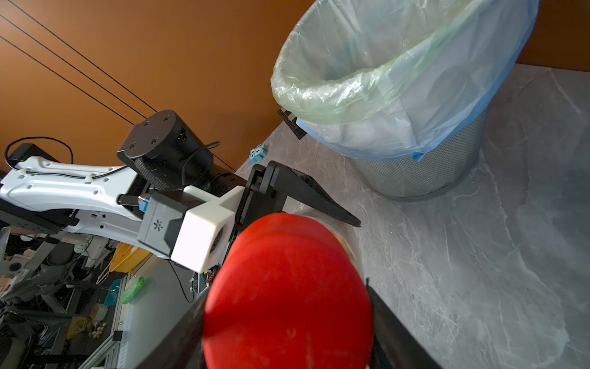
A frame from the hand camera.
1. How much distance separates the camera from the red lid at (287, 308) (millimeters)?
Approximately 68 mm.
